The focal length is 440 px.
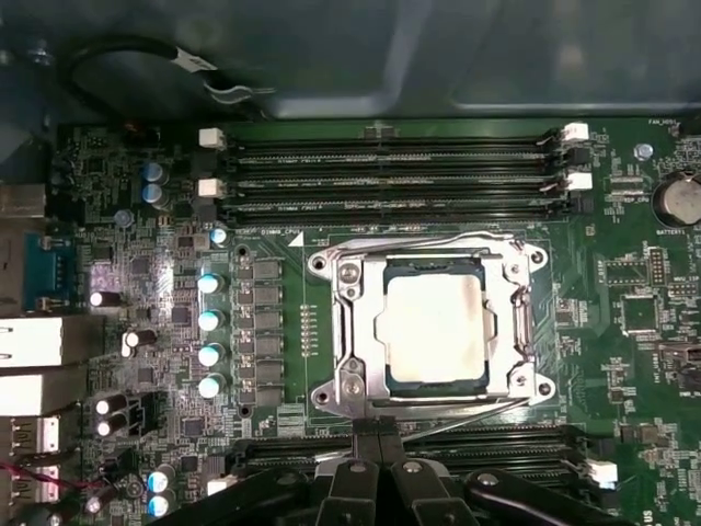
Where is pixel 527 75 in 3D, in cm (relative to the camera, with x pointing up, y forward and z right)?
(7.1, 16.0, 6.6)

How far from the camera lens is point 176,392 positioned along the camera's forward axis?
17.8 cm

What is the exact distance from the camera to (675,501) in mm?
183

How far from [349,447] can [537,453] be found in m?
0.078

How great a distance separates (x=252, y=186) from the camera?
182mm

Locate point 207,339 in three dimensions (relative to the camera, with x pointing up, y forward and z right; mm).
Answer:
(-30, 180, -58)

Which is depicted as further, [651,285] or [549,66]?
[651,285]

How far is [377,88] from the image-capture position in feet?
0.555

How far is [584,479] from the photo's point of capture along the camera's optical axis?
170mm

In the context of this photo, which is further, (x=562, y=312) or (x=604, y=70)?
(x=562, y=312)

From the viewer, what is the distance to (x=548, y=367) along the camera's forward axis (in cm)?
18.5

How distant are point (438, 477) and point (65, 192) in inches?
7.09

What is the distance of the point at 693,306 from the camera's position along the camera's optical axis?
189 millimetres

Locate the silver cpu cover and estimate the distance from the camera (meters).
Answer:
(359, 361), 0.179 meters

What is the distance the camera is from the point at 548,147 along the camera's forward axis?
0.606 feet

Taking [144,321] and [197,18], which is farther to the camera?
[144,321]

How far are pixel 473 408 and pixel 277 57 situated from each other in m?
0.154

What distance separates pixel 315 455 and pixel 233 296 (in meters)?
0.073
